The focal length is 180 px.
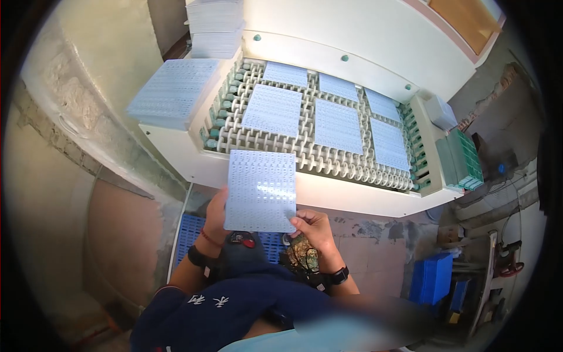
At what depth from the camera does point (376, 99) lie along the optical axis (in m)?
0.586

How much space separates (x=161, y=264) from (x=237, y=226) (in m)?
1.233

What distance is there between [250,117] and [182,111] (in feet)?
0.731

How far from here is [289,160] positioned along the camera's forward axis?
410mm

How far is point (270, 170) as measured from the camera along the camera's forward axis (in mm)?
398

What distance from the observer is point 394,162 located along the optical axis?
0.481 meters

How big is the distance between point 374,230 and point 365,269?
1.147 ft

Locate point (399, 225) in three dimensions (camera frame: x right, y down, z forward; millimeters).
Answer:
(1168, 530, 1366)

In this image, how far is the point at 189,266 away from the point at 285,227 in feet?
0.768

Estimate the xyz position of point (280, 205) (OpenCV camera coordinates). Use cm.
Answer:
(0.9, 7.5, 38.0)

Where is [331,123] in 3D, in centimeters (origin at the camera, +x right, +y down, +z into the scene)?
(16.0, -13.7, 49.9)

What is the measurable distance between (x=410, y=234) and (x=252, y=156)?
6.016ft

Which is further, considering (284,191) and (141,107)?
(284,191)

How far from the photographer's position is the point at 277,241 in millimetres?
1213

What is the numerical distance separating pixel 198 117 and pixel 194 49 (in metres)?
0.246

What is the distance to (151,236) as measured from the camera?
1.053 m

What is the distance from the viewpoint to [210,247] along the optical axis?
347mm

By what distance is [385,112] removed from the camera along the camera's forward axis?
56.6 cm

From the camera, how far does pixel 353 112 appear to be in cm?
53.4
